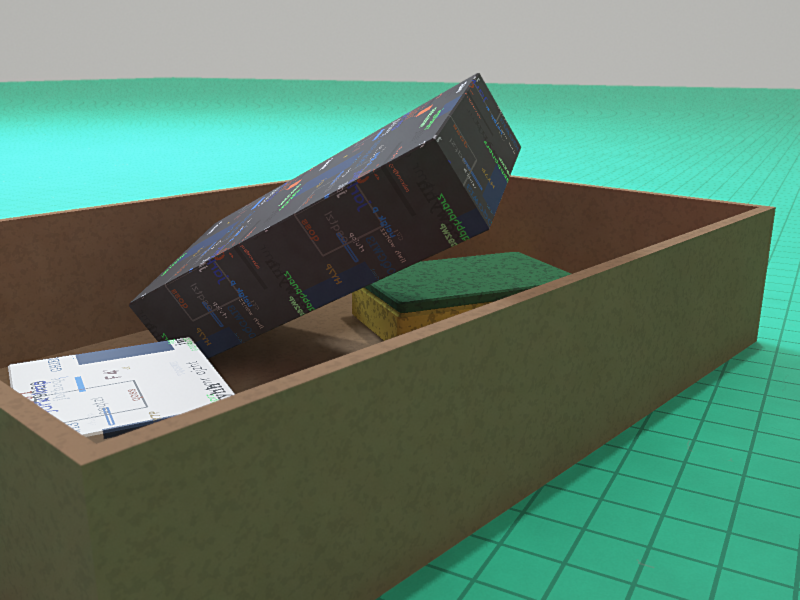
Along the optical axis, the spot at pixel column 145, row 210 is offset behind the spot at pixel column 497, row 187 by 4.0 inches.
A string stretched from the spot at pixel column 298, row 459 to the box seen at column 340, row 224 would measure 5.7 inches.
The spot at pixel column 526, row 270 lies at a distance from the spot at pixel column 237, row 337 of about 7.0 inches.
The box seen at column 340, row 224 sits 12.7 inches from the camera.
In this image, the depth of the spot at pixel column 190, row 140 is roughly 58.5 inches.
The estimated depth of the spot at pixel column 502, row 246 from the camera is 21.2 inches.
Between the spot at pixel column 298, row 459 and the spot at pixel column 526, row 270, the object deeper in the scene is the spot at pixel column 526, row 270.
